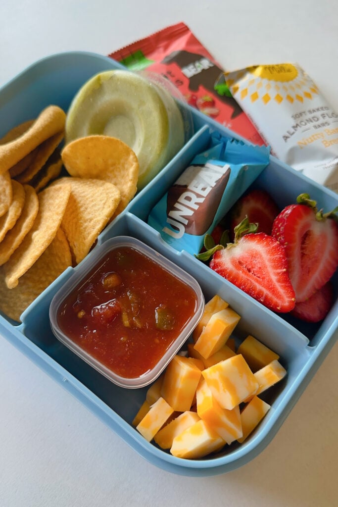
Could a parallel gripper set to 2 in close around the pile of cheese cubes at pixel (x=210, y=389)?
No

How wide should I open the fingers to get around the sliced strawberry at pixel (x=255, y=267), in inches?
1.2

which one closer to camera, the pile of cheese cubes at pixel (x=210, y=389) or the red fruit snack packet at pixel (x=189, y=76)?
pile of cheese cubes

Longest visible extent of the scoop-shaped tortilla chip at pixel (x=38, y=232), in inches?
2.6

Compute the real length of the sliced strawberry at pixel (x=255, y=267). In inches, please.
1.8

